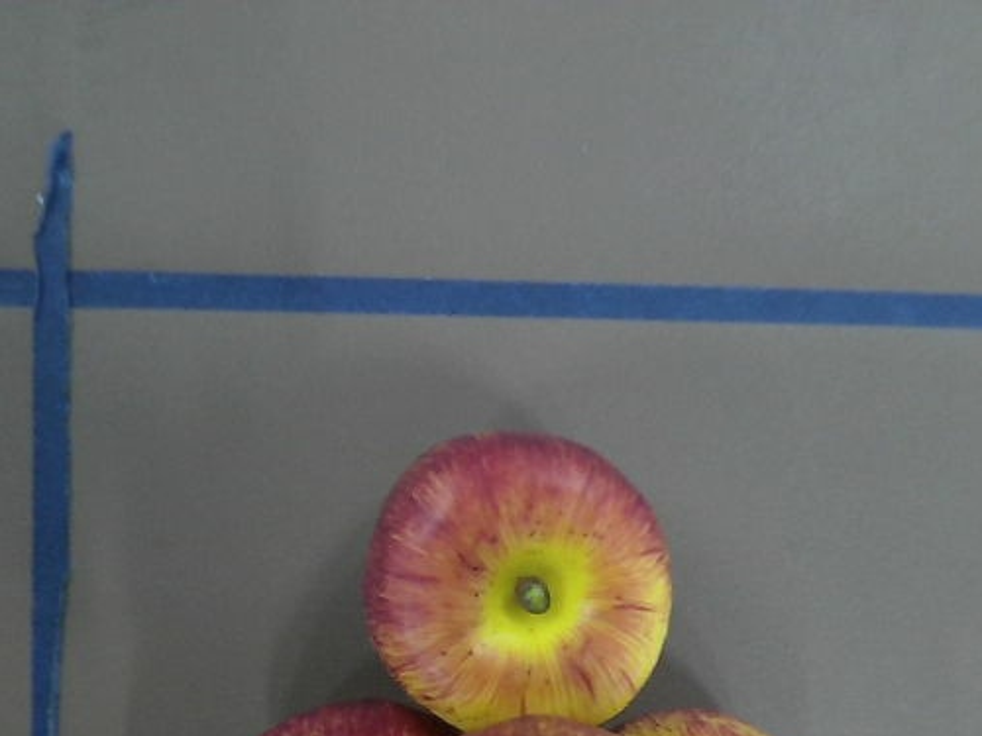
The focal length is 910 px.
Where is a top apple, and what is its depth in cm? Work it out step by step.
Position in the image: (519, 593)
Opposite edges: (363, 586), (668, 572)
Span in pixels = √((668 − 363)² + (586 − 572)²) = 305 px
Real span ≈ 6.3 cm
Distance from the camera = focal length × real span ÷ span in pixels = 910 × 6.3 ÷ 305 = 18.8 cm
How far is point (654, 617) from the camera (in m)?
0.188
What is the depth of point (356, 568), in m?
0.237
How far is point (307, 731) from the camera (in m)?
0.201
